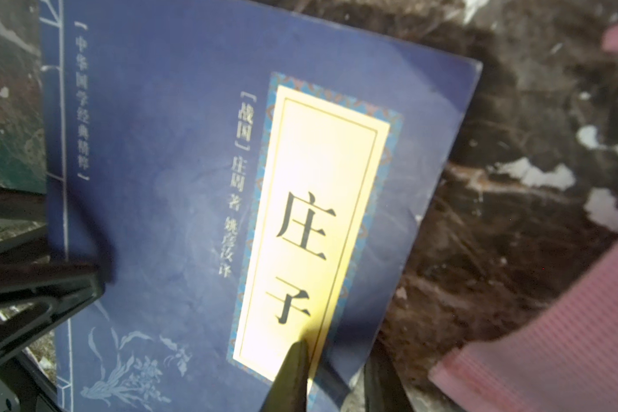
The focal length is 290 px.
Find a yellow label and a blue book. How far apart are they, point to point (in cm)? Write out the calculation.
Yellow label: pixel (326, 143), depth ≈ 7.3 cm
Blue book: pixel (251, 130), depth ≈ 7.9 cm
Gap across the image ≈ 2.1 cm
Depth gap = 7.9 − 7.3 = 0.6 cm
Total distance = √(gap across the image² + depth gap²) = √(2.1² + 0.6²) = 2.2 cm
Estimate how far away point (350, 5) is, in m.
0.076
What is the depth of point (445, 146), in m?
0.065
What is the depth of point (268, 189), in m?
0.081
